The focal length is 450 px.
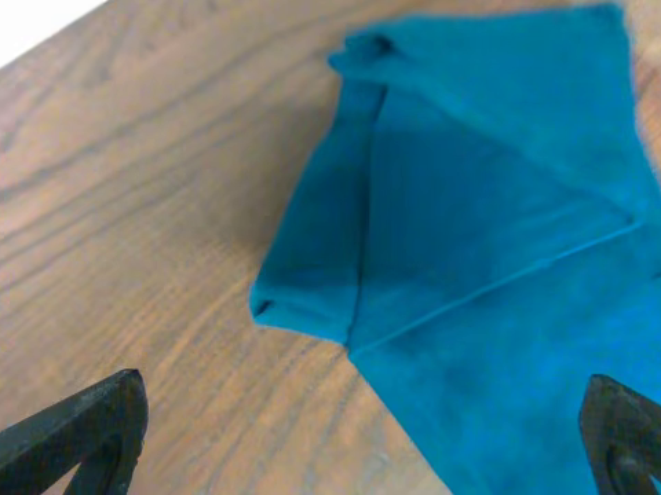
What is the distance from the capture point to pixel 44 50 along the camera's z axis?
31.1 cm

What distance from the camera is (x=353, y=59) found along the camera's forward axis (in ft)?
0.783

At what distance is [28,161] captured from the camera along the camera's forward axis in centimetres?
28.8

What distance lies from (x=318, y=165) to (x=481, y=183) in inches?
3.27

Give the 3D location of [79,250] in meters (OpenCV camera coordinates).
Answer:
(-0.144, 0.002, 0.268)

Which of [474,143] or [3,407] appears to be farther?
[3,407]

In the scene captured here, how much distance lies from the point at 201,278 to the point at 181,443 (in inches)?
3.37

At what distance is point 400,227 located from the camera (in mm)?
216

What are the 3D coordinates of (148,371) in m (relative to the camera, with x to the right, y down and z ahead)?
(-0.096, 0.066, 0.244)

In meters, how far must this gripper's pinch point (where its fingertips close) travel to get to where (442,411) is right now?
0.137

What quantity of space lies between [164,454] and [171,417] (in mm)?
18

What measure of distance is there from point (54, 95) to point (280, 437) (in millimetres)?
258

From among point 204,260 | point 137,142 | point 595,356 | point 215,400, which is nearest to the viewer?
point 595,356

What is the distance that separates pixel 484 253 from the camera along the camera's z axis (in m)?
0.206

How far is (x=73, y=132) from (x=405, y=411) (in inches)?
10.26

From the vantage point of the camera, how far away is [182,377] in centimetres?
24.1

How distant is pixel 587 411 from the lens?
0.090m

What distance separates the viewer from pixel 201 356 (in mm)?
243

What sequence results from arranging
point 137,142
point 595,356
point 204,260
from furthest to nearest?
point 137,142 > point 204,260 > point 595,356

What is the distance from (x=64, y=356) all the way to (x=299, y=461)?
0.139 m

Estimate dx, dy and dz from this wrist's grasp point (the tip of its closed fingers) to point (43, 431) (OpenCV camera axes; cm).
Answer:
(-5.0, -0.7, -2.5)

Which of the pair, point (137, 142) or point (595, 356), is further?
point (137, 142)

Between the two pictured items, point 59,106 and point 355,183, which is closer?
point 355,183

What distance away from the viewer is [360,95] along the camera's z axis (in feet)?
0.781

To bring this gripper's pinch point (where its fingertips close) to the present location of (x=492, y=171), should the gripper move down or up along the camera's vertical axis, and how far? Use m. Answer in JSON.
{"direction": "up", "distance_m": 0.072}

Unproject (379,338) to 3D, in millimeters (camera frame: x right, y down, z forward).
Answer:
(25, 45, 220)

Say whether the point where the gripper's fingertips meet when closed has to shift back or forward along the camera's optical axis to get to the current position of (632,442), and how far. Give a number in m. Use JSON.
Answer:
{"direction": "back", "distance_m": 0.020}
